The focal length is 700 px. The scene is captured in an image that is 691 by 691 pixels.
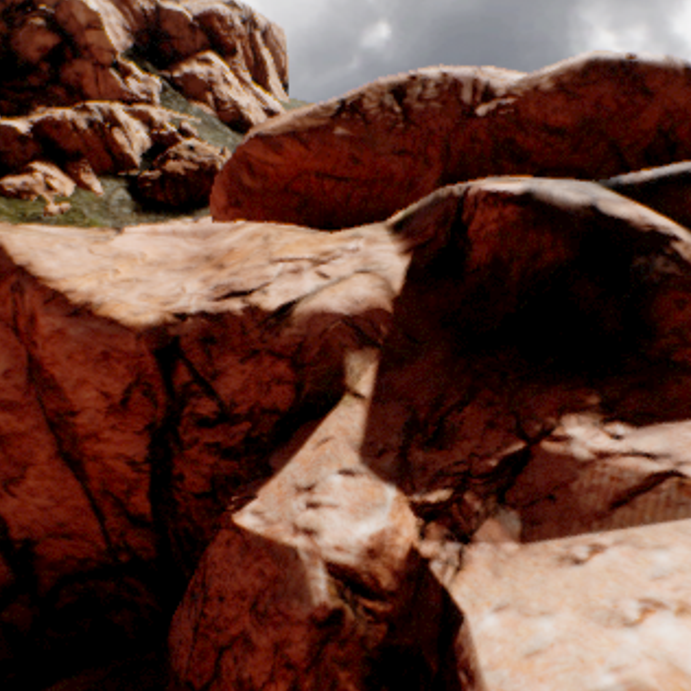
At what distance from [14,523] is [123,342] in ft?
18.7

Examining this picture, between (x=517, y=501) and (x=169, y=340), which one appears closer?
(x=517, y=501)

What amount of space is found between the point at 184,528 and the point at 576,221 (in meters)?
11.4

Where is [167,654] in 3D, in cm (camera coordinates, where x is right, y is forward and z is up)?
(-351, 1362, -616)

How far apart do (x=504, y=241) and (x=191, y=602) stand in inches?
417

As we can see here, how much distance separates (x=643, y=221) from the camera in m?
16.2

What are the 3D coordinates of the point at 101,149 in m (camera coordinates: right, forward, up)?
(-20.79, 63.57, 16.55)

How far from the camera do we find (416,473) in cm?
1314

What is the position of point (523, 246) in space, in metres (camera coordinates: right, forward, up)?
(4.21, 16.44, 2.28)

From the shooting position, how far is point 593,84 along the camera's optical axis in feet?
69.8

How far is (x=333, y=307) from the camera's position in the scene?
51.8 feet

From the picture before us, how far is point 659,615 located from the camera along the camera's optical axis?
8.63 m

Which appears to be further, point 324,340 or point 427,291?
point 427,291

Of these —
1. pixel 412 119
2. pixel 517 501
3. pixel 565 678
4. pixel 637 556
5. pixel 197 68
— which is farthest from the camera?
pixel 197 68

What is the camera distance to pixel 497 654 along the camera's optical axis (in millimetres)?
9281

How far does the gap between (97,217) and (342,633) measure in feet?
173

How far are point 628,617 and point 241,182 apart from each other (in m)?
21.8

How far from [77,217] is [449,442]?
50.3m

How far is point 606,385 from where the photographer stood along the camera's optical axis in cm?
1398

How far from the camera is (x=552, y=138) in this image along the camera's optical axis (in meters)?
21.5

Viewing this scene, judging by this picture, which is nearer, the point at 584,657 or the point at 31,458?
the point at 584,657

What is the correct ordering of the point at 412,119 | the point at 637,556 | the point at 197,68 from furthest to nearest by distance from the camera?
the point at 197,68 → the point at 412,119 → the point at 637,556

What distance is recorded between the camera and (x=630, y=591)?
31.0 ft
